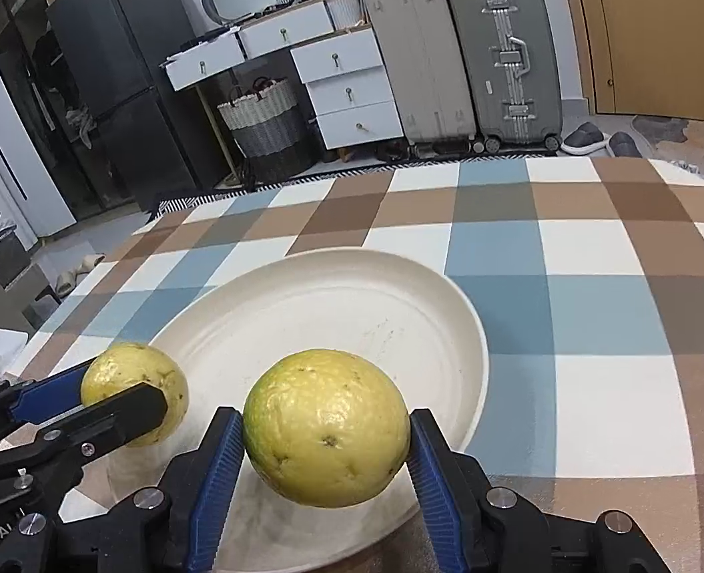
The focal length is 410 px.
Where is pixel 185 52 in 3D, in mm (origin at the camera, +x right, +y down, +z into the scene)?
(-775, -1151, 1623)

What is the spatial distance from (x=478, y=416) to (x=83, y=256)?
2.721m

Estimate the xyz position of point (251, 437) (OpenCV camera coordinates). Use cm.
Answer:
(-2.9, 4.3, 11.0)

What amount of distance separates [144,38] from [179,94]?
38.6 centimetres

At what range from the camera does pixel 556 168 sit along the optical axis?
1.112 feet

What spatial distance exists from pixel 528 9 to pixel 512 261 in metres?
1.444

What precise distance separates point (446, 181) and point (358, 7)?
1502 mm

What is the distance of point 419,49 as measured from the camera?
55.32 inches

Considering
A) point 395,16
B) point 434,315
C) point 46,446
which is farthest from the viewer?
point 395,16

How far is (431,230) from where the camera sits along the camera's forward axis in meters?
0.309

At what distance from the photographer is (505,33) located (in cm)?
123.0

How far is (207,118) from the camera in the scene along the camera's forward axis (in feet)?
6.587

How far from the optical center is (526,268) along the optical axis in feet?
0.803

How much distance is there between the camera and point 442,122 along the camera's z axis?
62.90 inches

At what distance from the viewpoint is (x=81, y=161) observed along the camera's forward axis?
7.513 ft

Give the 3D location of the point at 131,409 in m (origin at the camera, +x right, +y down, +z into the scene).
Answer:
(-0.082, 0.045, 0.132)

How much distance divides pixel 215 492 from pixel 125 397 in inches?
2.83

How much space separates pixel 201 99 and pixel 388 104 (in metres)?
0.991

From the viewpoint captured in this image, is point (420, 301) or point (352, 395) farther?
point (420, 301)

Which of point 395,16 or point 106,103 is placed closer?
point 395,16

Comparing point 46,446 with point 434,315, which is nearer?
point 46,446

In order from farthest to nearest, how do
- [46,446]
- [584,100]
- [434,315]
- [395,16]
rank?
1. [584,100]
2. [395,16]
3. [434,315]
4. [46,446]

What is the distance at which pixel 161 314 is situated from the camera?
0.323 m
